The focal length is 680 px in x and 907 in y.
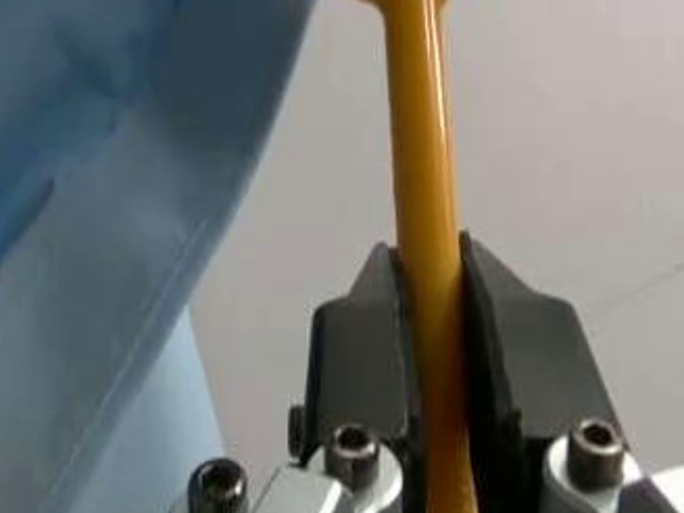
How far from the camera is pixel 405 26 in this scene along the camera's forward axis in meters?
0.135

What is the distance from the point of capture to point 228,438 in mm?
659

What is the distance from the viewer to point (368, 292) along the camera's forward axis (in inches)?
4.71

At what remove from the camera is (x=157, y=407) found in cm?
56.5

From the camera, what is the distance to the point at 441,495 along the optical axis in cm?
11.5

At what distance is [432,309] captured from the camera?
12.1 centimetres

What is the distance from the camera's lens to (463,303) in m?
0.122

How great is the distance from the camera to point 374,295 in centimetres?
11.8
